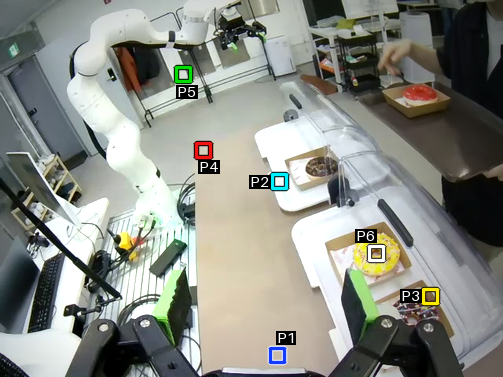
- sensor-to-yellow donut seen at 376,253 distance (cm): 52
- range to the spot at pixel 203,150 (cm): 112
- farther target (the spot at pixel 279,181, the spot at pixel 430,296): spot at pixel 279,181
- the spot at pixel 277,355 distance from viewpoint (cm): 46
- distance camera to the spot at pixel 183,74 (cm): 400
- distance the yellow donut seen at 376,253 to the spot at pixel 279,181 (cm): 37
